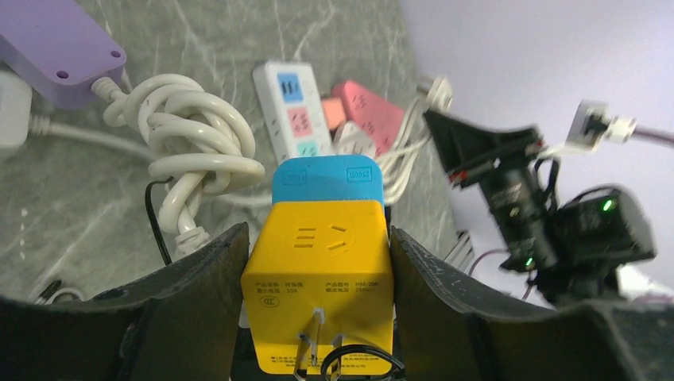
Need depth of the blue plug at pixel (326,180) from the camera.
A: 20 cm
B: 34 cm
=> A
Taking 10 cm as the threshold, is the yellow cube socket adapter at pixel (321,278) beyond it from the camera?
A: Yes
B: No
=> A
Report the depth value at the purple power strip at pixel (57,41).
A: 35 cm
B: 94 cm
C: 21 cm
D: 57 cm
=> C
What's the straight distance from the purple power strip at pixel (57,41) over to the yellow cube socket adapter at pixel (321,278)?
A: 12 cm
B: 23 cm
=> B
